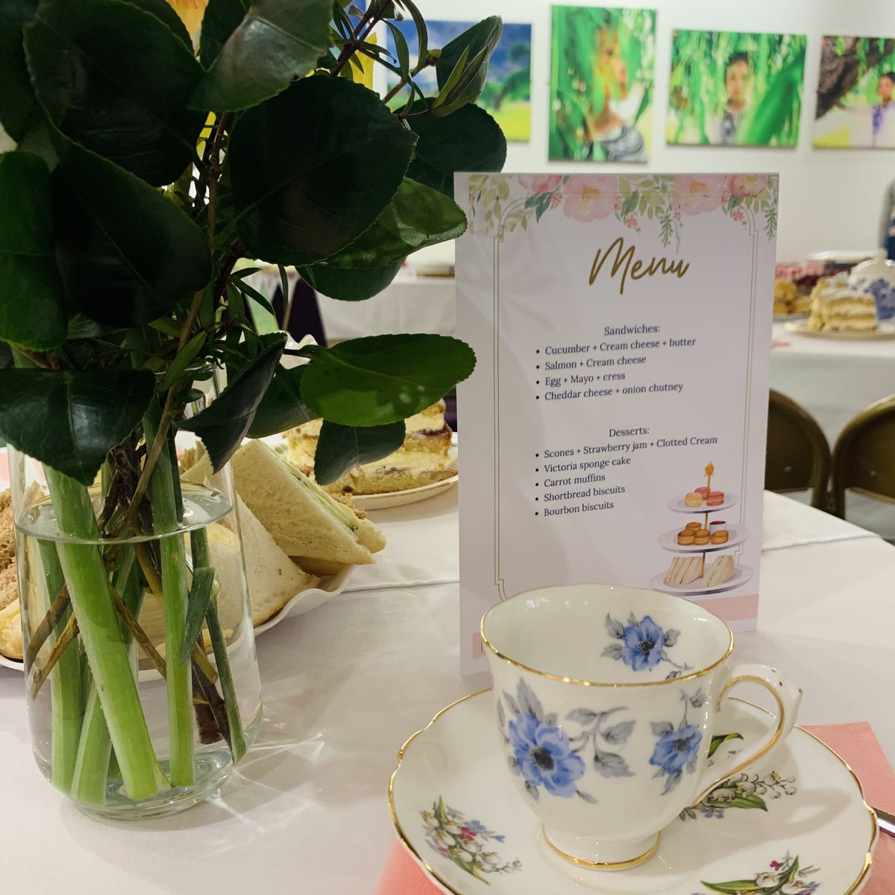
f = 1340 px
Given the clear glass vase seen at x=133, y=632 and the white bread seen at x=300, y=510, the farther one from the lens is the white bread.
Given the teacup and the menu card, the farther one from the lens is the menu card.
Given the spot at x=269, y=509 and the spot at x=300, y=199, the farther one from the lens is the spot at x=269, y=509.
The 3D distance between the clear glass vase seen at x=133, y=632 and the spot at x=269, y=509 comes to 165 millimetres.
